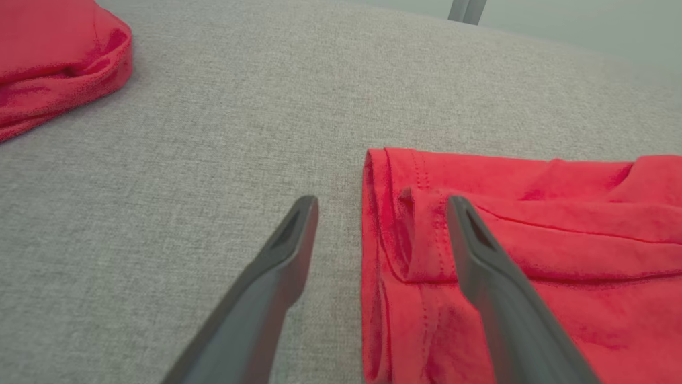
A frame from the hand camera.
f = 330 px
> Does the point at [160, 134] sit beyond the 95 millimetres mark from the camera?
yes
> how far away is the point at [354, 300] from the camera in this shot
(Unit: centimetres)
around 13.4 centimetres
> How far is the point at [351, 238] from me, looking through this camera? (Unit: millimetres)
around 150 millimetres
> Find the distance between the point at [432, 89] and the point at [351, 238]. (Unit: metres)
around 0.140 metres
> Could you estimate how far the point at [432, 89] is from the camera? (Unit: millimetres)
around 231 millimetres
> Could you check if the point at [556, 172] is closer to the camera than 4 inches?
no
